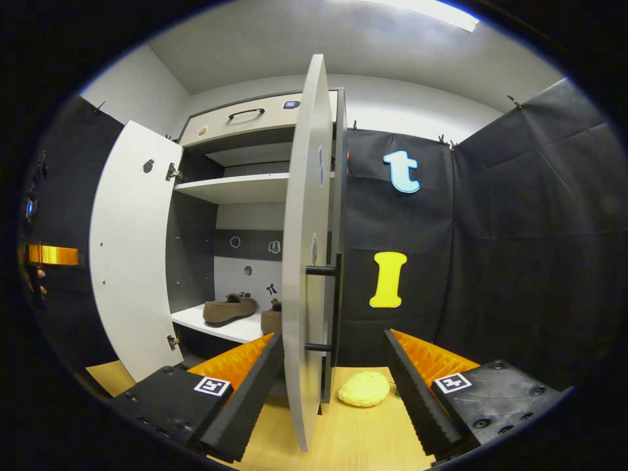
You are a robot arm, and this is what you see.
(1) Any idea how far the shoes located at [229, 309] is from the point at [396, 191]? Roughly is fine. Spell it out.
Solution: Nine hundred fifty-eight millimetres.
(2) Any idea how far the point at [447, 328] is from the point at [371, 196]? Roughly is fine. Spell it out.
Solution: Nine hundred twenty millimetres.
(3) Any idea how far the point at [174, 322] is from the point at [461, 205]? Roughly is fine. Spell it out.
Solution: One thousand four hundred ten millimetres.
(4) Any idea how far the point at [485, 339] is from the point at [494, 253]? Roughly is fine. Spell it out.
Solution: Four hundred seventy-five millimetres.
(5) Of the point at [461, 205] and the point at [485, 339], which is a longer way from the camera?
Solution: The point at [461, 205].
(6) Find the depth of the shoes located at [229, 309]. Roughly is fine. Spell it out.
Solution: Five hundred fifty-four millimetres.
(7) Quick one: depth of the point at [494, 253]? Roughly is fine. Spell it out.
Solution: Six hundred eighty-two millimetres.
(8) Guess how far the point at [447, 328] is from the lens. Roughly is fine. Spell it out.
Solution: Eight hundred fifty millimetres.
